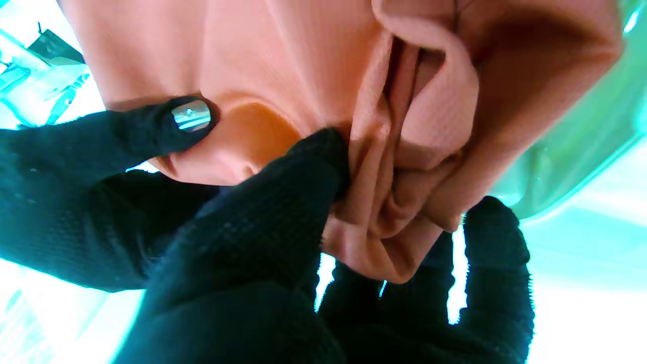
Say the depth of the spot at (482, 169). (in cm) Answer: Approx. 8.7 cm
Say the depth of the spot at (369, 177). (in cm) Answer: Approx. 8.8 cm
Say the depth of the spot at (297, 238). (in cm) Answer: Approx. 6.6 cm
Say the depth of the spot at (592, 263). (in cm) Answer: Approx. 21.8 cm
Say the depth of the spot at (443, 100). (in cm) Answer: Approx. 7.3 cm
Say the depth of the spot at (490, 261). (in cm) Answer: Approx. 10.5 cm
